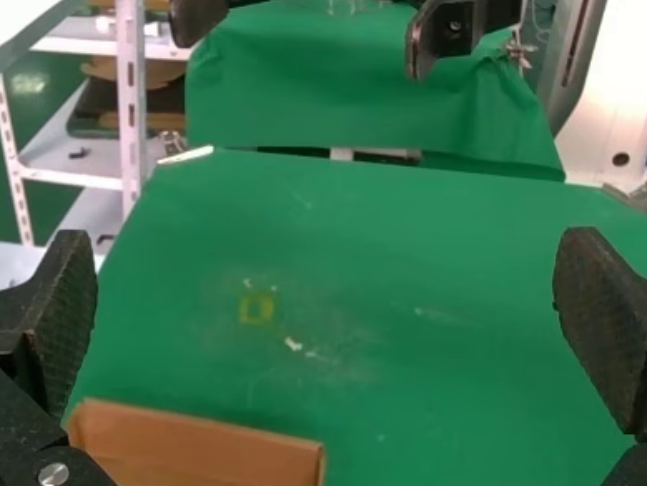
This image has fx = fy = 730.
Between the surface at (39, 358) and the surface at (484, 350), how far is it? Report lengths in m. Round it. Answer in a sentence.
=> The surface at (39, 358) lies at a distance from the surface at (484, 350) of about 0.62 m.
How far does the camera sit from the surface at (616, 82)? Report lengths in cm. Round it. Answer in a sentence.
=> In this image, the depth of the surface at (616, 82) is roughly 197 cm.
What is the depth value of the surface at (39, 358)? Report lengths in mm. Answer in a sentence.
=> The surface at (39, 358) appears at a camera distance of 116 mm.
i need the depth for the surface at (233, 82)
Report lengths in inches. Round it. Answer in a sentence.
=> Measured from the camera, the surface at (233, 82) is 58 in away.
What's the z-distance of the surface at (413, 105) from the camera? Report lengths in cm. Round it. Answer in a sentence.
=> Looking through the camera, the surface at (413, 105) is about 150 cm away.
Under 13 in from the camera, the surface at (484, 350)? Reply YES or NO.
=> NO
